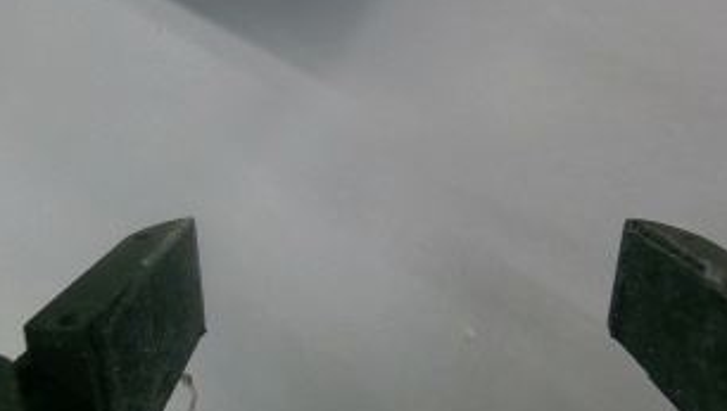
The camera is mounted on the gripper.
Between the point at (217, 79) and the point at (571, 381), what's closest to the camera? point at (571, 381)
Between the point at (217, 1) and the point at (462, 267), what's closest to the camera? point at (462, 267)
Between the point at (338, 369) and the point at (72, 100), what's closest to the camera? point at (338, 369)
What is the distance between the camera and the point at (618, 395) in mm? Just the number. 129
Quick check: how far is the point at (338, 369) from the point at (72, 100) in mm? Just the number. 128
